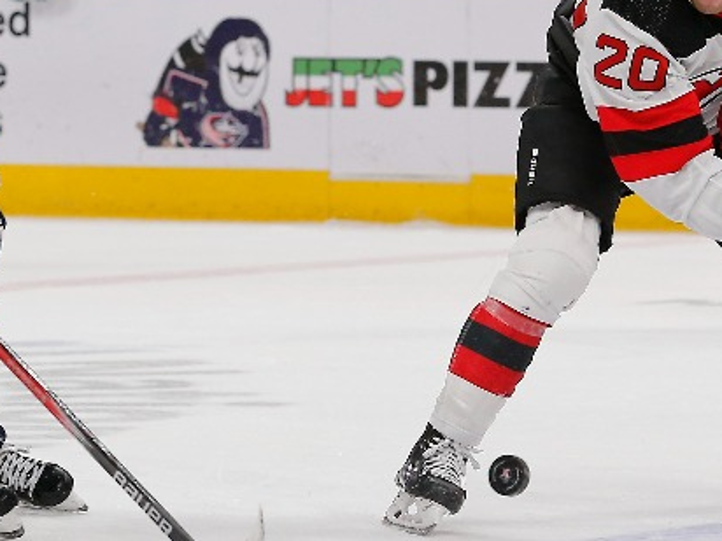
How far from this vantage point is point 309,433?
386 inches

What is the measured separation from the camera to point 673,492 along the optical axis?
8571 millimetres

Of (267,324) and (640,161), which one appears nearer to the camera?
(640,161)

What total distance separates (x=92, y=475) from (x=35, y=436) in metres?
0.88

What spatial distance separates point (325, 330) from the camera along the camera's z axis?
12971mm

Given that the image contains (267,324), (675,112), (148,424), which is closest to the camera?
(675,112)

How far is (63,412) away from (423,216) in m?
10.8

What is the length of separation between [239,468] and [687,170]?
4.96 ft

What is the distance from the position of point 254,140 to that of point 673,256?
2.68m

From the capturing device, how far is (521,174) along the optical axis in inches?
326

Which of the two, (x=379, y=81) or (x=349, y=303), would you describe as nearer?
(x=349, y=303)

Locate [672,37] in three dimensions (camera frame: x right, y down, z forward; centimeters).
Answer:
(46, -35, 776)

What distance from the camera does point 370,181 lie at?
60.0 feet

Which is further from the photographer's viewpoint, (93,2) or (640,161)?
(93,2)

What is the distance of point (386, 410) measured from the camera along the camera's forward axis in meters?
10.4

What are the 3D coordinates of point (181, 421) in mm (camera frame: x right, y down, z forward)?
(-349, 293, 10111)

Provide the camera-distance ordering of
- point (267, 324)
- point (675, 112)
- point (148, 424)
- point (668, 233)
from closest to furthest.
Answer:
point (675, 112), point (148, 424), point (267, 324), point (668, 233)

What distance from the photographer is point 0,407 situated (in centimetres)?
1051

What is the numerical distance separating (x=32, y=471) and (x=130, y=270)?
24.9 feet

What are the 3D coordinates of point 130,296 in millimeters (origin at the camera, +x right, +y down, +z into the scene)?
(-638, 73, 14419)

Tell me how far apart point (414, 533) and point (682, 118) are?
75cm

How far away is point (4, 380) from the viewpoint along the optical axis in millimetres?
11263

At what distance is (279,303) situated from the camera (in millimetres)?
14032
